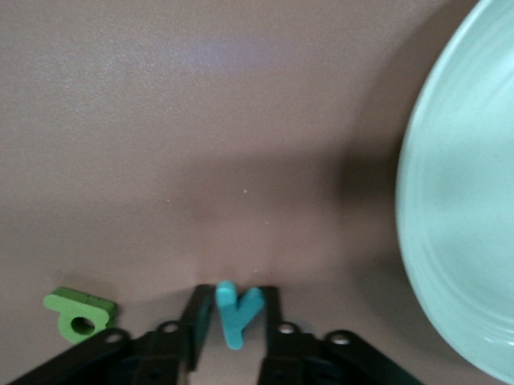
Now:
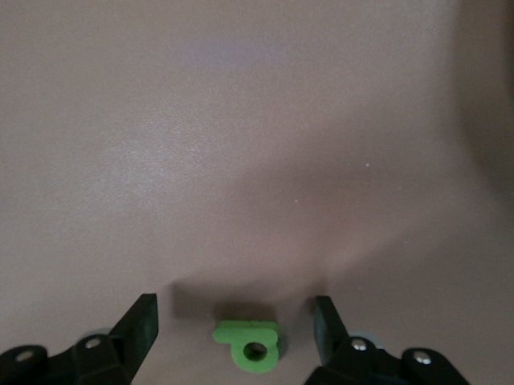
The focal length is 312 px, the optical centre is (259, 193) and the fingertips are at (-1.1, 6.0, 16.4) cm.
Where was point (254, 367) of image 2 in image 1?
[78, 339]
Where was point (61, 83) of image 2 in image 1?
out of view
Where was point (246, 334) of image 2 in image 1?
[78, 308]
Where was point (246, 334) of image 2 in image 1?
[79, 309]
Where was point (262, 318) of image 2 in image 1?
[101, 296]
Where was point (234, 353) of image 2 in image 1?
[61, 322]
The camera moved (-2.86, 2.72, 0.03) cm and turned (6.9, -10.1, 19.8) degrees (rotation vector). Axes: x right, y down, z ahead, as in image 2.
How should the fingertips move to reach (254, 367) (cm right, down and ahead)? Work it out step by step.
In image 1: (78, 339)
Lens distortion: small
Without the rotation = (78, 339) rotated by (-6.9, 10.1, -19.8) degrees = (199, 420)
Shift in x = 199 - 254 = -55 px
Pixels from centre = 199 - 259 = -60 px
Depth = (focal length * move right - pixels from centre * move ahead) / shift = (312 * (-2.86) - (-60) * 0.03) / (-55) = (-892.32 - (-1.8)) / (-55) = -890.52 / (-55) = 16.2 cm
Right of the camera = (x - centre x) * depth / focal length = (254 - 259) * 16.2 / 312 = -0.3 cm
Down from the camera = (y - centre y) * depth / focal length = (367 - 193) * 16.2 / 312 = 9.0 cm
Offset = (right, down, depth) - fingertips = (-0.3, 9.0, 16.2) - (-1.1, 6.0, 16.4) = (0.8, 3.0, -0.2) cm
Between the fingers? no
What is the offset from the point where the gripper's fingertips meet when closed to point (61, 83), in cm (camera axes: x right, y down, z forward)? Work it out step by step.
In image 1: out of view, so can't triangulate
Depth: about 15.8 cm
Right of the camera = (x - centre x) * depth / focal length = (61 - 259) * 15.8 / 312 = -10.0 cm
Down from the camera = (y - centre y) * depth / focal length = (83 - 193) * 15.8 / 312 = -5.6 cm
Offset = (right, down, depth) - fingertips = (-10.0, -5.6, 15.8) - (-1.1, 6.0, 16.4) = (-8.9, -11.6, -0.6) cm
Between the fingers? no
